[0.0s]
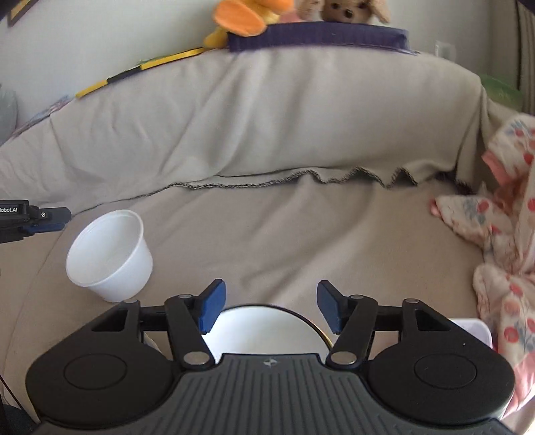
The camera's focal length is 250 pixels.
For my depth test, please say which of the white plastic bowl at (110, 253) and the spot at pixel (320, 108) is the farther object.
the spot at pixel (320, 108)

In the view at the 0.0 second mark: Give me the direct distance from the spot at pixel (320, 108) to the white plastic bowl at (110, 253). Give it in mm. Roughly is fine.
463 mm

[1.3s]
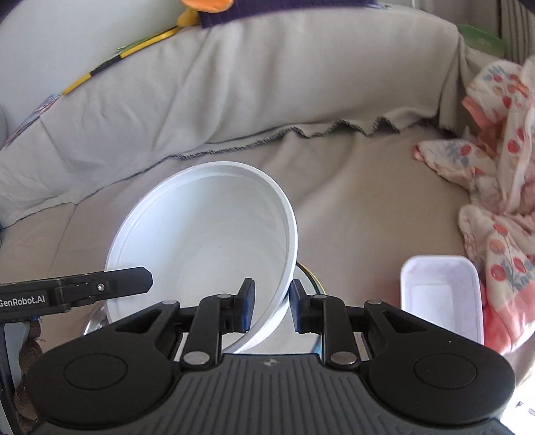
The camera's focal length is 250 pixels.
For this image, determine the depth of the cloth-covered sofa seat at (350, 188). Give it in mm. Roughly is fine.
383 mm

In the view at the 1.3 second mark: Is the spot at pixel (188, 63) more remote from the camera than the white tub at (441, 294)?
yes

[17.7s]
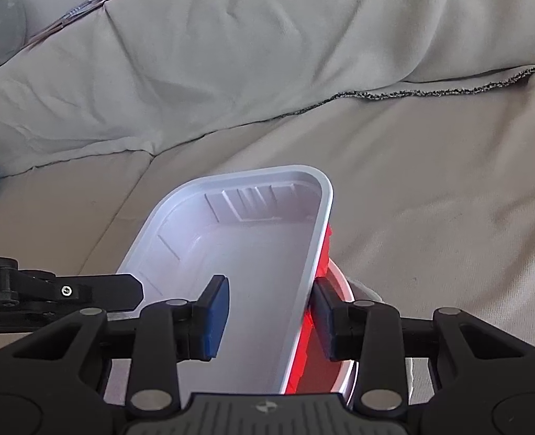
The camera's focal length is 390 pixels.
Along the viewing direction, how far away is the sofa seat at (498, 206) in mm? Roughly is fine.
319 mm

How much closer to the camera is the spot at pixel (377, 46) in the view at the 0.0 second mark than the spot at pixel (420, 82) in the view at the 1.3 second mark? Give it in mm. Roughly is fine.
59 mm

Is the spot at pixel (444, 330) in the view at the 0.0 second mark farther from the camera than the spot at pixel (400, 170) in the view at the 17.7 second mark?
no

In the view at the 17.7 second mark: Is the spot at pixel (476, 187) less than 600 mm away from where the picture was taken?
yes

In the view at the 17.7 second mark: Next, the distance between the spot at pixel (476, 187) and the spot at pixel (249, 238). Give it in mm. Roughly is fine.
255 mm

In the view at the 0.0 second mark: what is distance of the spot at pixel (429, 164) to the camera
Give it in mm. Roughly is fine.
442 mm

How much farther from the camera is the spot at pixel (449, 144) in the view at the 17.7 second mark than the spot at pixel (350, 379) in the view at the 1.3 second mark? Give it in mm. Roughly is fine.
350 mm

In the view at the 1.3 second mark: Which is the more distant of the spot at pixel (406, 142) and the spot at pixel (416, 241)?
the spot at pixel (406, 142)

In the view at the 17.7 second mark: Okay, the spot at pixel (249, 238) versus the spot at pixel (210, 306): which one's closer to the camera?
the spot at pixel (210, 306)

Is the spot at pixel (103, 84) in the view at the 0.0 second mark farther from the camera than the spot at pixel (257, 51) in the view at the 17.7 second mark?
no

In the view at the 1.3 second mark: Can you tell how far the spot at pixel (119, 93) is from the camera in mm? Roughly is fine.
426 mm

